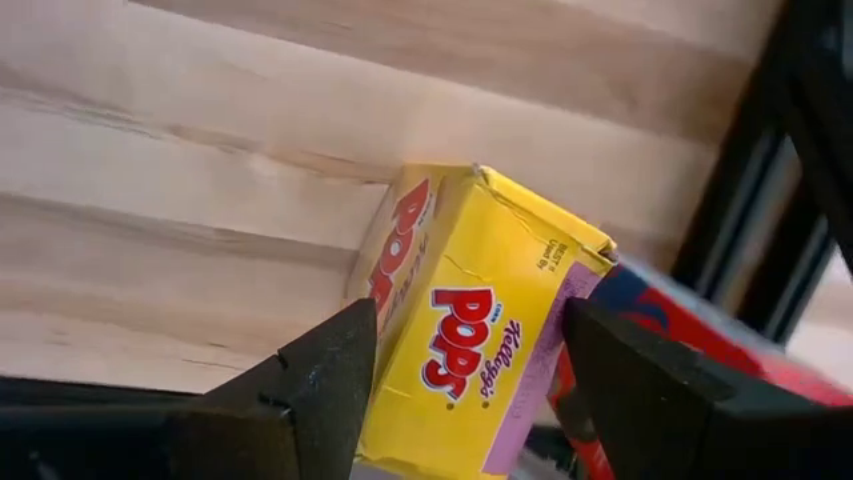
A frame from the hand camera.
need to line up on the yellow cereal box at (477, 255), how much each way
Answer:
0.0 in left, 0.7 in up
